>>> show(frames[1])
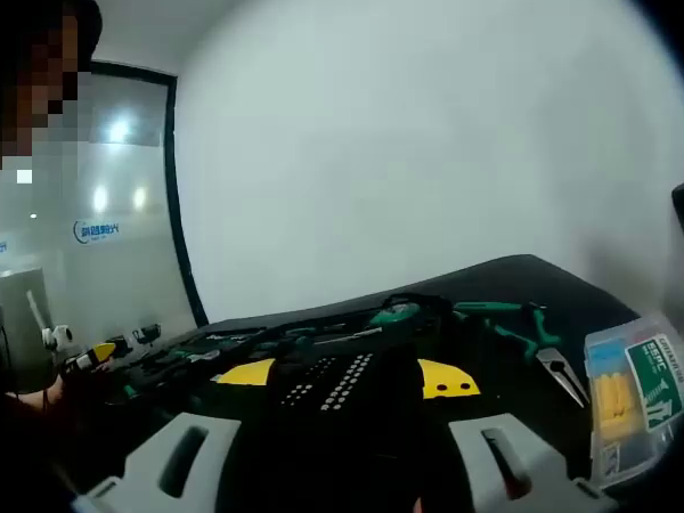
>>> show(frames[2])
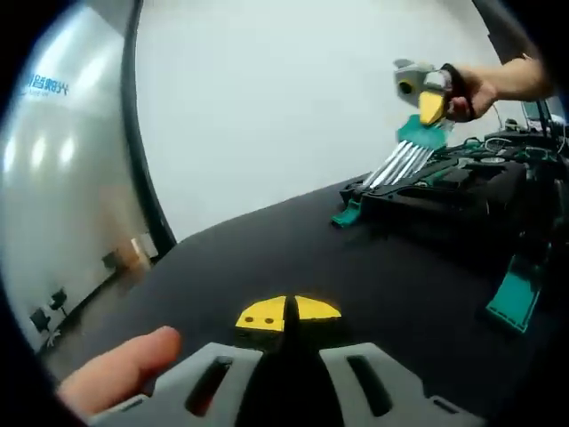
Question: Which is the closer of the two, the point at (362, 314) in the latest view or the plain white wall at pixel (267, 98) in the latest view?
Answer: The point at (362, 314) in the latest view

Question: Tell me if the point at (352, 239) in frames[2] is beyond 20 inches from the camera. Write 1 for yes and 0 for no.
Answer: 0

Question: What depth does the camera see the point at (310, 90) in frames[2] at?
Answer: 21.0 inches

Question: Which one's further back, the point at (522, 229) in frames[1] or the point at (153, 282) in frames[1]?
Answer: The point at (153, 282) in frames[1]

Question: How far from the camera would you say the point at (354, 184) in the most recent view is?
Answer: 12.1 inches

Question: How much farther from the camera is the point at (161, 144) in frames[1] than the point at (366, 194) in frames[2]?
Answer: 28.3 inches

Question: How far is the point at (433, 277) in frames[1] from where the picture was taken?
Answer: 20.7 inches

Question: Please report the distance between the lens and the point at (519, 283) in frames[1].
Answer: 10.8 inches

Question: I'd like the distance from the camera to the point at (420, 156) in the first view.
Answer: 20.4 inches

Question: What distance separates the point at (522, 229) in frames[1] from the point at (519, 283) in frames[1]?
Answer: 10.0 inches

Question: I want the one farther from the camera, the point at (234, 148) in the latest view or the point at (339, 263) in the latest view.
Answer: The point at (234, 148) in the latest view

